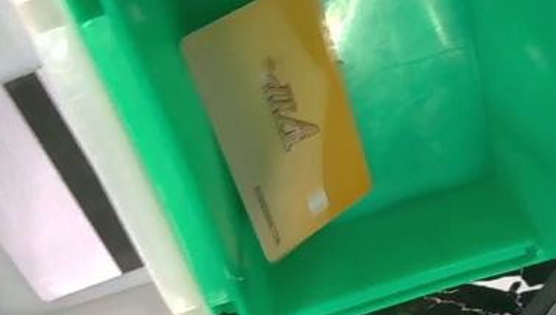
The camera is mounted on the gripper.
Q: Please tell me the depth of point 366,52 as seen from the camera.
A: Somewhere near 0.232 meters.
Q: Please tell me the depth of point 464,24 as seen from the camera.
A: Somewhere near 0.230 meters.
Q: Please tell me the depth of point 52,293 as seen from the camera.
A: Somewhere near 0.262 meters.
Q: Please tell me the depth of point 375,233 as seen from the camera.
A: Somewhere near 0.246 meters.
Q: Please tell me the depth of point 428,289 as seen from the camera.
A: Somewhere near 0.229 meters.
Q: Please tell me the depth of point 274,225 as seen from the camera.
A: Somewhere near 0.227 meters.
